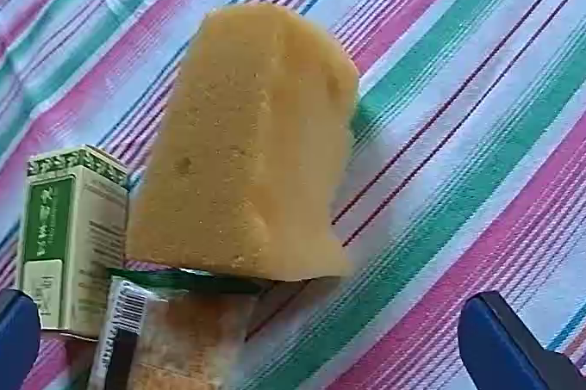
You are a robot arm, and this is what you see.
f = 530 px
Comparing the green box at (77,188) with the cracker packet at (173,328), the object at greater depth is the green box.
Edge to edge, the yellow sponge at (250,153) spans 0.059 m.
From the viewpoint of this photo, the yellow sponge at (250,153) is 0.131 m away.
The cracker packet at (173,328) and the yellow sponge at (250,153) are 0.065 m apart.
